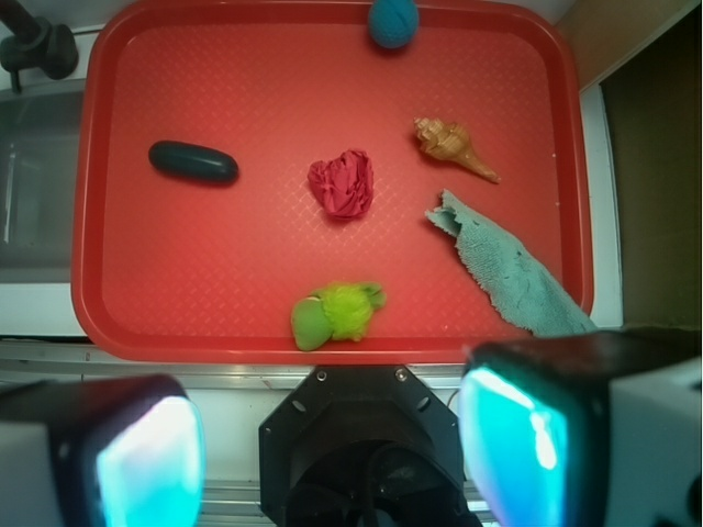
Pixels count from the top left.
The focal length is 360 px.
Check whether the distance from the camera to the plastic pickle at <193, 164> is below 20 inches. yes
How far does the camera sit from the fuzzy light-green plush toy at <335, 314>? ~10.0 inches
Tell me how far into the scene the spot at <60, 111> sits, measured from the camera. ~11.5 inches
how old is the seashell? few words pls Can't tell from a photo.
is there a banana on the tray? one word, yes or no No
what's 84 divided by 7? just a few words It's 12.
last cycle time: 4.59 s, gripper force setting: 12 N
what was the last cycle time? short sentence The last cycle time was 4.59 s.
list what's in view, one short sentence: A red tray with a blue ball, a spiral seashell, a dark rounded capsule-shaped object, a crumpled red wad and a fuzzy green toy, plus a teal cloth hanging over its edge.
